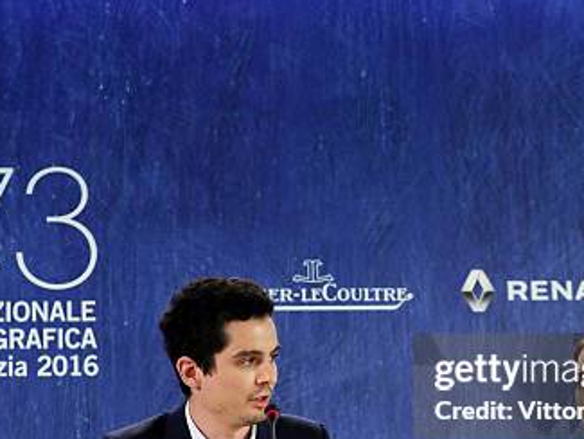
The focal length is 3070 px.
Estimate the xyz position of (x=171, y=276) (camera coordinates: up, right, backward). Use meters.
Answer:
(-0.14, -0.30, -7.54)

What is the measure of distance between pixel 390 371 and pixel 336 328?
0.56ft

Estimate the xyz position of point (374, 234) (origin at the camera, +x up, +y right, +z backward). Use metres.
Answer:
(-0.04, 0.20, -7.57)

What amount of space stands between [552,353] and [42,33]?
1.50 m

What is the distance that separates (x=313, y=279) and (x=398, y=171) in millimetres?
339

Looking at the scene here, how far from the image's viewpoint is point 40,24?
7669mm

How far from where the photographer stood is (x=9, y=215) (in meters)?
7.57

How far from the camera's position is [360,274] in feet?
24.8

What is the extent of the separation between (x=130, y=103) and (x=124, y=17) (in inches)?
8.9

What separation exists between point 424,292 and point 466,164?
34cm

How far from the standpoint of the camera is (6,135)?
7611mm

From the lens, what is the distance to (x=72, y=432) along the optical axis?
7.51 metres

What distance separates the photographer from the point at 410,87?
7660 mm

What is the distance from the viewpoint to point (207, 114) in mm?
7620

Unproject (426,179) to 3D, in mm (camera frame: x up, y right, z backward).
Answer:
(100, 334, -7609)

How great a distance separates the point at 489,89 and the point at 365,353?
0.73 m

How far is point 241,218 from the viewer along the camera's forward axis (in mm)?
7584

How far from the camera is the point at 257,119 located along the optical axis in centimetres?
762
